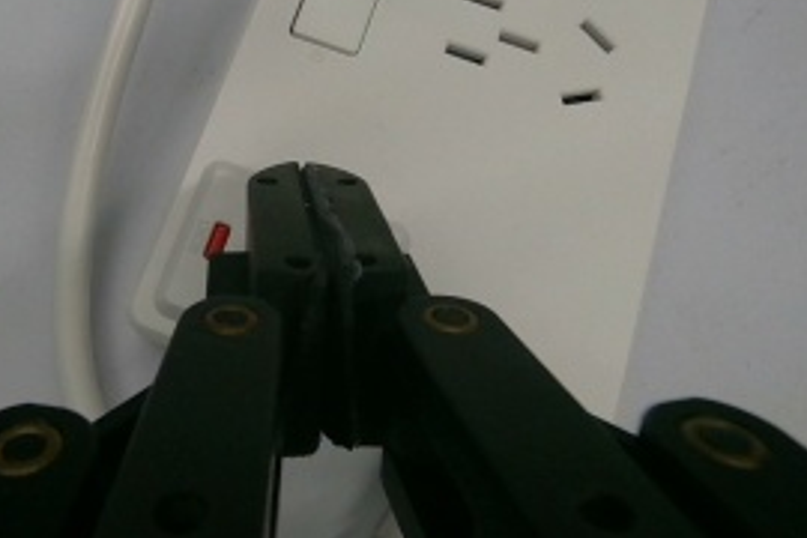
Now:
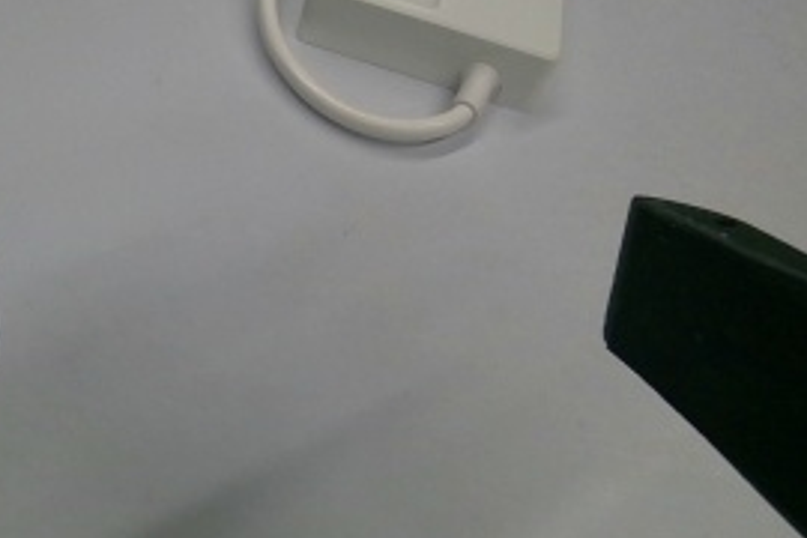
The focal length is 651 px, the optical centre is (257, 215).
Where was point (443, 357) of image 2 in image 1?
out of view
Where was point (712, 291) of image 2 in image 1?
on the gripper
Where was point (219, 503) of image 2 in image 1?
out of view
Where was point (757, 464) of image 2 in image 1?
on the gripper
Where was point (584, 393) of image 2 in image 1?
out of view
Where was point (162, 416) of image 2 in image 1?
out of view
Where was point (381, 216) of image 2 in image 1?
out of view
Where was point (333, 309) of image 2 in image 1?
out of view
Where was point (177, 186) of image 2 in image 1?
out of view
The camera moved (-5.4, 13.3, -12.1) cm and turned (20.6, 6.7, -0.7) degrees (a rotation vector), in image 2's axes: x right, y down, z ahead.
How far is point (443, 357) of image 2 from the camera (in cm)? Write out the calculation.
Same point in image 1: out of view, so can't triangulate
Depth: about 16.9 cm
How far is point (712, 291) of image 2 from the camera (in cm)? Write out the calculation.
Same point in image 1: it moves with the camera, so can't triangulate
Depth: about 7.8 cm
